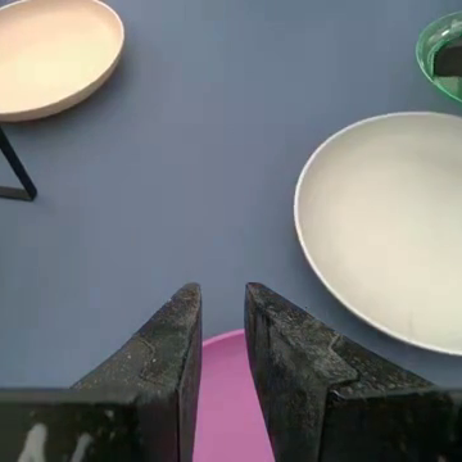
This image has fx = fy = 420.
> How far does the camera sit from the pink plate at x=231, y=435? Use m. Leave out the unit.
0.246
> For a straight-on approach to the pink plate at x=231, y=435, what lateral and vertical repositioning does the gripper need first? Use m.
0.017 right, 0.140 down
> Is the cream plate at x=445, y=220 at a distance of less than 0.68m from the tips of the gripper fingers? Write 1 for yes and 0 for no.
1
